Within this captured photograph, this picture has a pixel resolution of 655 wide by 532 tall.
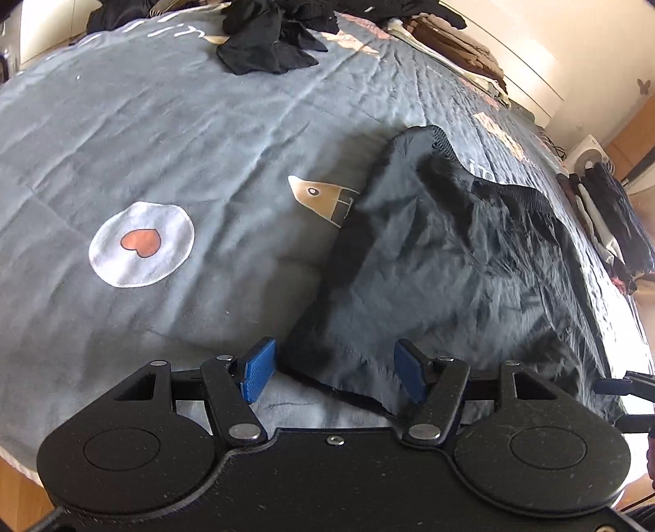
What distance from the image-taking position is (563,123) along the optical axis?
56.52 inches

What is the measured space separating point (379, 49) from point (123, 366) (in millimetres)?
922

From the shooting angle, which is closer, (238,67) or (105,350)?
(105,350)

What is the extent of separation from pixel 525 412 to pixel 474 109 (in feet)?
3.197

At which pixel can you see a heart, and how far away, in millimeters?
(141,245), 159 millimeters

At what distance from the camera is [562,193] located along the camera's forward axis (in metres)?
0.764

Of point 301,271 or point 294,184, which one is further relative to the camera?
point 294,184

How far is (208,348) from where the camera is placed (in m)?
0.150

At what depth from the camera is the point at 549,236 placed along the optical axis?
0.409 meters

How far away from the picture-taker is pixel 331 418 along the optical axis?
0.520ft

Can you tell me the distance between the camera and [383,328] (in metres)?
0.191

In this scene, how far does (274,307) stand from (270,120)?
199mm

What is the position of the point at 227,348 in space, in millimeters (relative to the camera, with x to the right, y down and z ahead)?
(-58, 42, 155)

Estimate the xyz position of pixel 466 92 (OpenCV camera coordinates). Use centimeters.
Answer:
(47.4, -64.2, 90.2)

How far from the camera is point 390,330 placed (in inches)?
7.59

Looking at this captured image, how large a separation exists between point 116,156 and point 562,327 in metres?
0.494

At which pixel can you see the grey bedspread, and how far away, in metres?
(163, 155), 0.199 metres

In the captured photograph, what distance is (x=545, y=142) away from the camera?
4.260 ft

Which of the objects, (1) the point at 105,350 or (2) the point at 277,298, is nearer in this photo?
(1) the point at 105,350
